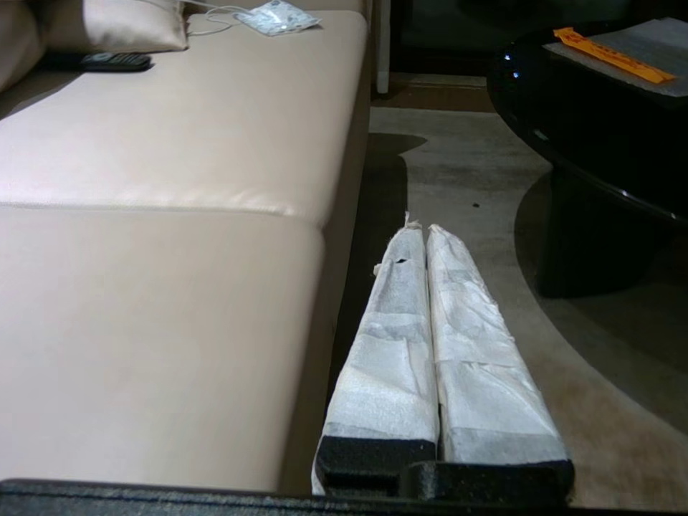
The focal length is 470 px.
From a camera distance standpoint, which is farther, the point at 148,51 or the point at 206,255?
the point at 148,51

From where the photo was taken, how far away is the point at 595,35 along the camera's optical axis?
0.975m

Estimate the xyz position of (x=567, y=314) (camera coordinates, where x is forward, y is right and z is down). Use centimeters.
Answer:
(95.3, 47.8, 12.2)

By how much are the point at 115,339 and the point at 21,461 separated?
0.105m

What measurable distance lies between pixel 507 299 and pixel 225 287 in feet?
2.365

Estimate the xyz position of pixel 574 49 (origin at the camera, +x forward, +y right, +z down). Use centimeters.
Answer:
(90.2, 46.4, -42.0)

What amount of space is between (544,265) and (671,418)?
13.88 inches

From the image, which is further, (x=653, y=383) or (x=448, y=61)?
(x=448, y=61)

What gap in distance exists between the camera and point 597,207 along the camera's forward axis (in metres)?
0.794

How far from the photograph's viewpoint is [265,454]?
323 mm

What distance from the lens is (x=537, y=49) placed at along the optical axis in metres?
0.923

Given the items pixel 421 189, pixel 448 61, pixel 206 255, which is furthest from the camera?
pixel 448 61

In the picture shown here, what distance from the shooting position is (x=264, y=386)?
362 millimetres

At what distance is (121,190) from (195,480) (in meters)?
0.398

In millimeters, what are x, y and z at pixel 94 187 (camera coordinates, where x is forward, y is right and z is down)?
(592, -304, -86)

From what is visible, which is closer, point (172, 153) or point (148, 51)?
point (172, 153)

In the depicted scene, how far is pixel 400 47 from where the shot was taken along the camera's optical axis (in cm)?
189.1

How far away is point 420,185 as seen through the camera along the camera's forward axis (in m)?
1.338

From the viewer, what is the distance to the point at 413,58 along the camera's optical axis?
1.915m

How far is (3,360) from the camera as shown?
385mm

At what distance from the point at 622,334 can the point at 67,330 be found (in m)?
0.954

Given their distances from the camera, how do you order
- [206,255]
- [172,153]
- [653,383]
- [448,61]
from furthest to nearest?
[448,61]
[653,383]
[172,153]
[206,255]

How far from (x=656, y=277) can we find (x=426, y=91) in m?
1.147
